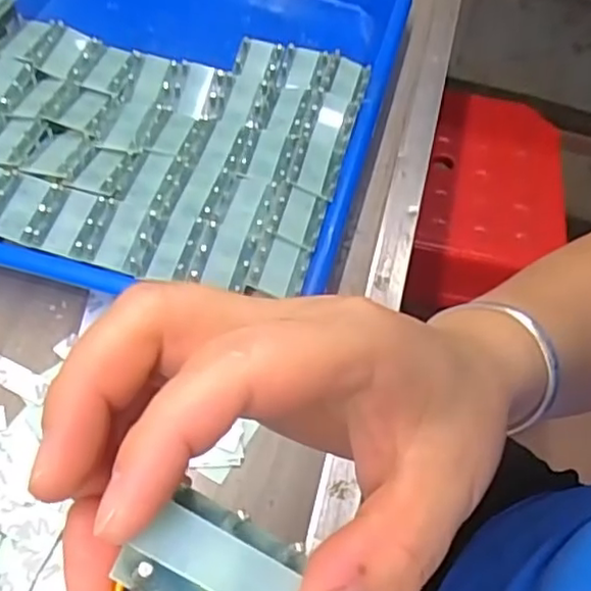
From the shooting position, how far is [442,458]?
0.508 feet

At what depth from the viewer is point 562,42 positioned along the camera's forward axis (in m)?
1.117

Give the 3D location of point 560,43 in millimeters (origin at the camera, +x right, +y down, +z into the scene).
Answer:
(406, -380, 1117)

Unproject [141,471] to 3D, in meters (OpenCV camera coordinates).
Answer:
(-0.030, 0.034, 0.119)

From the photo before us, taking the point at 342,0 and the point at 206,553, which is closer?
the point at 206,553

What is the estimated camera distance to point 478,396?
17.2 cm

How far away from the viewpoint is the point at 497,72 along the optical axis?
44.43 inches

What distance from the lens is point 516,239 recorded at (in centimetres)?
76.8

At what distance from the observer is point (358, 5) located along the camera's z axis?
0.500 metres

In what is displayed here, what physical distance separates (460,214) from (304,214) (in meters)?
0.471

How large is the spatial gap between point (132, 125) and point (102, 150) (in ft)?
0.074

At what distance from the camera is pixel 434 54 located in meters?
0.493

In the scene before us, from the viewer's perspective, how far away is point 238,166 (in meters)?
0.347

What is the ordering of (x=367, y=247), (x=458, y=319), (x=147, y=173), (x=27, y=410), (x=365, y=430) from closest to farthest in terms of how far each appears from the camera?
(x=365, y=430) < (x=458, y=319) < (x=27, y=410) < (x=147, y=173) < (x=367, y=247)

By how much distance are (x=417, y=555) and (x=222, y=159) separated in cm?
26.1

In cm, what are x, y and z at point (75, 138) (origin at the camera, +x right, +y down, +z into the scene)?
(-11.7, -8.1, 34.9)

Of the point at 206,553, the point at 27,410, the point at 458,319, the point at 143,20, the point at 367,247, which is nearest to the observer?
the point at 206,553

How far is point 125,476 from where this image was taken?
11.9cm

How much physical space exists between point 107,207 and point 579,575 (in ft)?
0.897

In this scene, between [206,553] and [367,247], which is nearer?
[206,553]

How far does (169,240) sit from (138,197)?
31 mm

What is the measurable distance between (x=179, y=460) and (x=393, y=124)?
0.355 m
